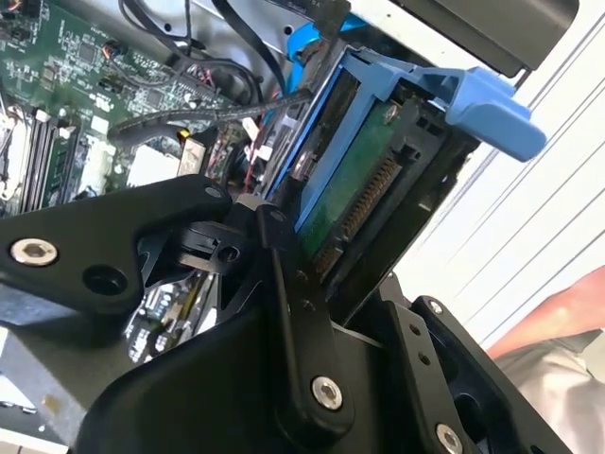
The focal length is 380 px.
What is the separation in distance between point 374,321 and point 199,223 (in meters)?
0.057

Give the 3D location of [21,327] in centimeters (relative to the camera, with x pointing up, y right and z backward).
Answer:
(-1.8, -4.8, -6.4)

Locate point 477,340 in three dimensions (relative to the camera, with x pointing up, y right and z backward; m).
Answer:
(-0.145, 0.224, -0.472)

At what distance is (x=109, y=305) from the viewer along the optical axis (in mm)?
65

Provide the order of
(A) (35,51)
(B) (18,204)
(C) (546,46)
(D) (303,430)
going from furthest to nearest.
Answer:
(B) (18,204) → (A) (35,51) → (C) (546,46) → (D) (303,430)

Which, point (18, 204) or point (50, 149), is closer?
point (50, 149)

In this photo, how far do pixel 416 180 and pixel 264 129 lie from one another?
18.8 centimetres

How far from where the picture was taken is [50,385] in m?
0.061

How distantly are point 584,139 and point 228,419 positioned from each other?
1.308ft

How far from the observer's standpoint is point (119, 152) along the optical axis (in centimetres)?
33.8

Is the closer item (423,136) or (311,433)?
(311,433)

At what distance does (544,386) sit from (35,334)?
78.0cm

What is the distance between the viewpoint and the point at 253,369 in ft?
0.240

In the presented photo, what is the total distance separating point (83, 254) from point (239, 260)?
4.7cm

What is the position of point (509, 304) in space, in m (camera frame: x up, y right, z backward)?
(-0.093, 0.246, -0.439)

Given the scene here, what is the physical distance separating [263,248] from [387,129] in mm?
51

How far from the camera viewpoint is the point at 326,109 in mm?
175

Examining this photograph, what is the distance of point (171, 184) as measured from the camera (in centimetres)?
10.4

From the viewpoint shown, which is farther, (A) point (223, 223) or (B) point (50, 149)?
(B) point (50, 149)

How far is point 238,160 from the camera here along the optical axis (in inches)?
11.58

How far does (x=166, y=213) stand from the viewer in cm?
9.3

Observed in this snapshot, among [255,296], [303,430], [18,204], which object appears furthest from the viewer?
[18,204]

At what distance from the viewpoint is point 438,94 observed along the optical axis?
0.101 metres
